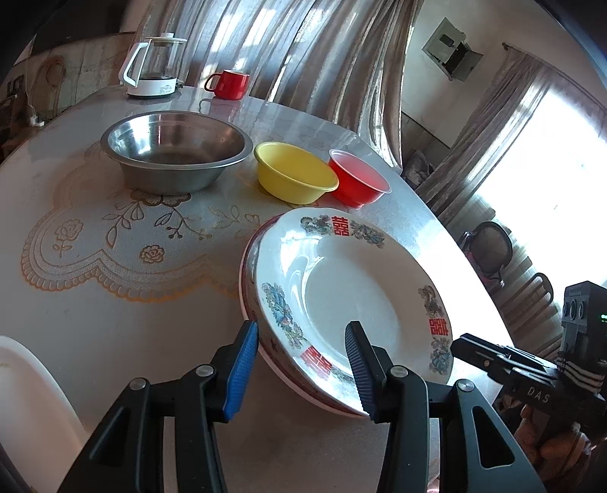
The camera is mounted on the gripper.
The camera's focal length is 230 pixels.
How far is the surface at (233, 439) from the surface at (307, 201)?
~25.9 cm
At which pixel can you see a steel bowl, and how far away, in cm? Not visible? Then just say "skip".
(176, 152), 23.5 cm
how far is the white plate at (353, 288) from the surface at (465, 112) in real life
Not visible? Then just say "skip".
~293.9 cm
